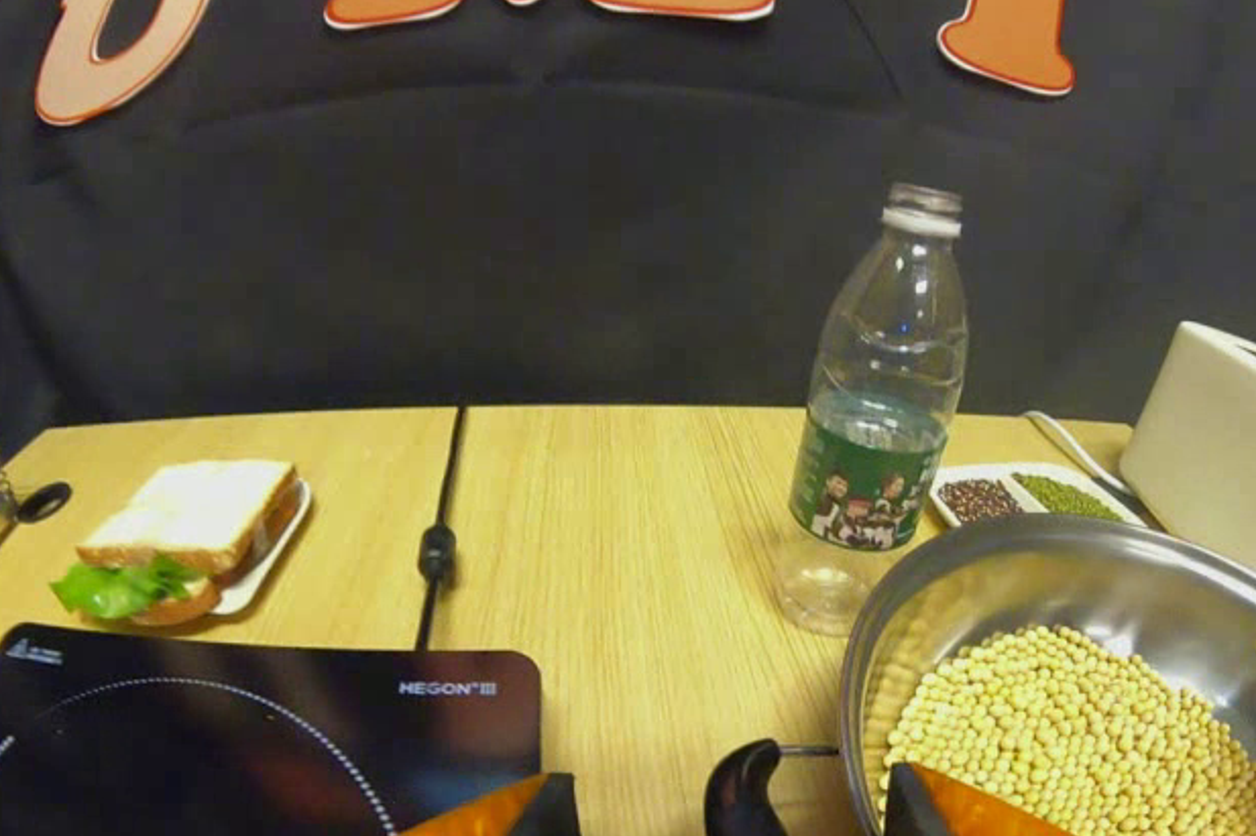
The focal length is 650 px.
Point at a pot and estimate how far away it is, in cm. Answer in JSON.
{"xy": [1208, 658], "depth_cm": 25.9}
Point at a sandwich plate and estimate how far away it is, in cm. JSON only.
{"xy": [180, 527], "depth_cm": 25.6}
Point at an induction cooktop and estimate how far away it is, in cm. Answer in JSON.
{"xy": [190, 739], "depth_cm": 15.7}
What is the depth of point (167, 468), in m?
0.304
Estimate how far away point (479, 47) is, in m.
0.347
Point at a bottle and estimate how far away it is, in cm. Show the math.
Pixel: (878, 403)
Opposite edges: (808, 395), (947, 428)
Span in pixels = √((947 - 808)² + (428 - 395)²) = 143 px
True span ≈ 5.9 cm
Distance from the camera = focal length · true span / span in pixels = 650 · 5.9 / 143 = 26.8 cm
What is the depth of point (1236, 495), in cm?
32.2
